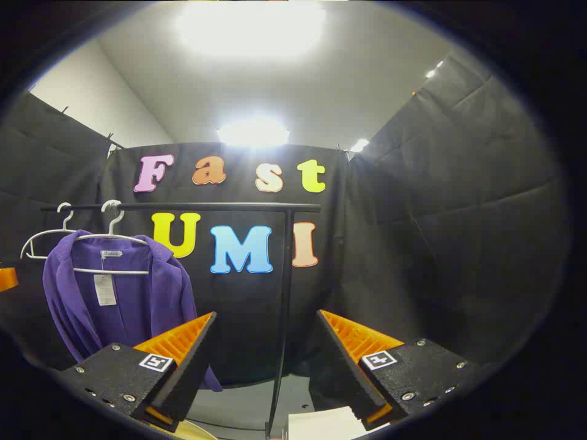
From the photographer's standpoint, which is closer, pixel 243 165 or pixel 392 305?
pixel 392 305

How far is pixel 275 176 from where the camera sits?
4.070 feet

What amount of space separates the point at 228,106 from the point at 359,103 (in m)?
1.839

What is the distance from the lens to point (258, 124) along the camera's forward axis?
277.1 cm

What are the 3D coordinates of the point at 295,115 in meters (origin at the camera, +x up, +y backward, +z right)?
(1.781, -2.551, 0.075)

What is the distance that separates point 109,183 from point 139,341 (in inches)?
47.63

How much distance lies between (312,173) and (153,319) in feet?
4.115

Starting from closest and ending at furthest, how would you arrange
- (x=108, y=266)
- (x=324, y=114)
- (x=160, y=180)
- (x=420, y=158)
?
(x=108, y=266), (x=420, y=158), (x=160, y=180), (x=324, y=114)

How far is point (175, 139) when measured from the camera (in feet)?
9.072

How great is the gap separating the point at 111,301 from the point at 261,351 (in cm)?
105.7

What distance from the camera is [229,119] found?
2.543 metres

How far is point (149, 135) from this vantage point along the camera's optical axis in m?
1.993

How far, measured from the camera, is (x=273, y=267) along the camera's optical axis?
1075 millimetres

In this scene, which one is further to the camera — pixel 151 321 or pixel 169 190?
pixel 169 190

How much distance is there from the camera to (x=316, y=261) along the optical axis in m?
1.139

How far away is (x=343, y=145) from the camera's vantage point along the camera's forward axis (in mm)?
3384

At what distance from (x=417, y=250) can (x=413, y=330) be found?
36.7 cm

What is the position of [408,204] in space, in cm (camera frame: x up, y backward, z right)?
(7.6, -71.9, 48.8)

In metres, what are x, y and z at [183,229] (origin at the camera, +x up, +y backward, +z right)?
(-0.061, -1.008, -0.641)

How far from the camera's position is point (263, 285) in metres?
1.041

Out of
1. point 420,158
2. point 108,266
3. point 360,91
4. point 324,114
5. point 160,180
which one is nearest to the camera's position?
point 108,266

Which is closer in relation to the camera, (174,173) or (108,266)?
(108,266)

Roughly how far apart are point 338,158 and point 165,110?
255.4 cm
